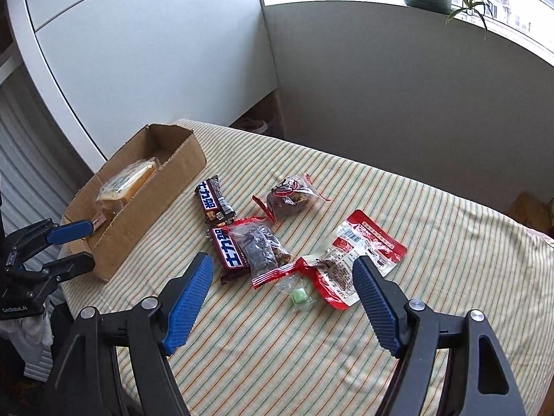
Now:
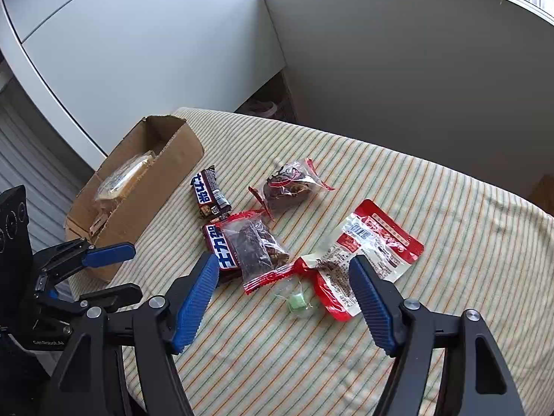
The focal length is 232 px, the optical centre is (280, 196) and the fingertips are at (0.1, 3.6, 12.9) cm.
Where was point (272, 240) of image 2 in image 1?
[277, 242]
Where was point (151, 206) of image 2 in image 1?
[154, 209]
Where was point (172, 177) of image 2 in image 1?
[177, 183]
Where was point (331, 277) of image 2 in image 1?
[329, 273]
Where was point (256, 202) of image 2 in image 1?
[258, 210]
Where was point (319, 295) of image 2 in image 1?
[318, 289]
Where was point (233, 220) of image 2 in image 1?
[238, 224]
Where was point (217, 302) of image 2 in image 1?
[223, 298]
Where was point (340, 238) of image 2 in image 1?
[335, 241]
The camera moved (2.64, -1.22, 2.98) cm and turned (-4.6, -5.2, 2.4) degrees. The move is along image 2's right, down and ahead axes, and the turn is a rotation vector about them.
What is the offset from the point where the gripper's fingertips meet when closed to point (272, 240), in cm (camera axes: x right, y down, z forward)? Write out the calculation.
Match in image 1: (277, 242)
Lens distortion: small
Corrected for the turn = (277, 242) rotated by (4.6, 5.2, -2.4) degrees = (300, 223)
Disparity in x = 300 - 272 = 28 px
Pixels from centre = 300 - 280 = 20 px
Depth = (focal length * move right - pixels from centre * move ahead) / disparity = (232 * 2.64 - 20 * 2.98) / 28 = (612.48 - 59.6) / 28 = 552.88 / 28 = 19.7 cm
Right of the camera = (x - centre x) * depth / focal length = (272 - 280) * 19.7 / 232 = -0.7 cm
Down from the camera = (y - centre y) * depth / focal length = (240 - 196) * 19.7 / 232 = 3.7 cm
From the fingertips = (right, down, depth) - fingertips = (-0.7, 3.7, 19.7) - (0.1, 3.6, 12.9) = (-0.8, 0.1, 6.8) cm
Would closing now pinch that exact spot? no
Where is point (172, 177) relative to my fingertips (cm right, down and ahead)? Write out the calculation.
Match in image 1: (177, 183)
Lens distortion: small
Corrected for the turn = (177, 183) rotated by (4.6, 5.2, -2.4) degrees = (200, 169)
Disparity in x = 200 - 172 = 28 px
Pixels from centre = 200 - 280 = -80 px
Depth = (focal length * move right - pixels from centre * move ahead) / disparity = (232 * 2.64 - (-80) * 2.98) / 28 = (612.48 - (-238.4)) / 28 = 850.88 / 28 = 30.4 cm
Right of the camera: about -15.3 cm
Down from the camera: about -2.8 cm
From the fingertips = (right, down, depth) - fingertips = (-15.3, -2.8, 30.4) - (0.1, 3.6, 12.9) = (-15.4, -6.4, 17.5) cm
Would closing now pinch that exact spot? no
